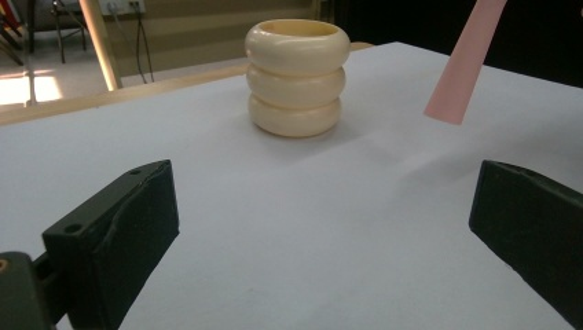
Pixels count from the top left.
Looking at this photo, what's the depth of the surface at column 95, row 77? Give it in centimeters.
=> The camera is 230.6 centimeters from the surface at column 95, row 77.
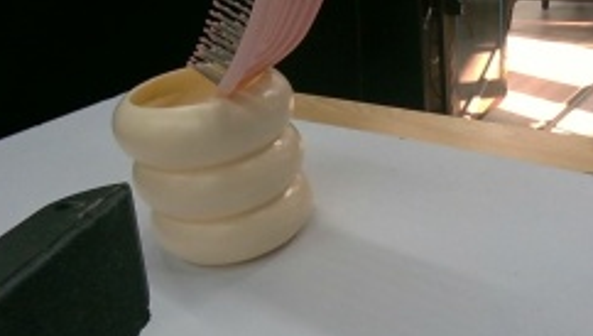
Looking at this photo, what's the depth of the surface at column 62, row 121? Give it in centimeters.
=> The camera is 64.8 centimeters from the surface at column 62, row 121.
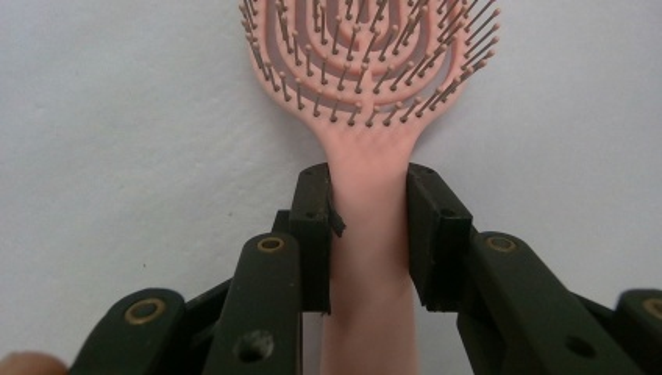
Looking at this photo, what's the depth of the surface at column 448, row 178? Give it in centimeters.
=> The camera is 11.9 centimeters from the surface at column 448, row 178.
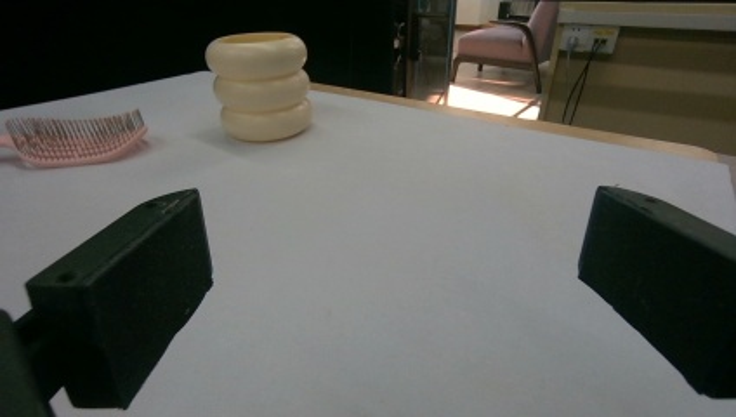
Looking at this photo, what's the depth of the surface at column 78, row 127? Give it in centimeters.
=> The camera is 40.4 centimeters from the surface at column 78, row 127.
